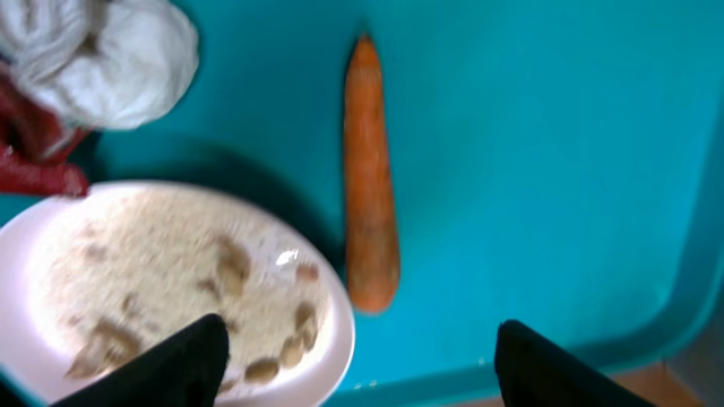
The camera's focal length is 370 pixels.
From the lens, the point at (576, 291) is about 226 mm away.
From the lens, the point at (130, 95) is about 134 mm away.
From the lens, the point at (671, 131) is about 182 mm away.
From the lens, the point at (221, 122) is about 167 mm away.
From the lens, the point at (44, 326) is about 200 mm away.
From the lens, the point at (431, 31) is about 155 mm away.
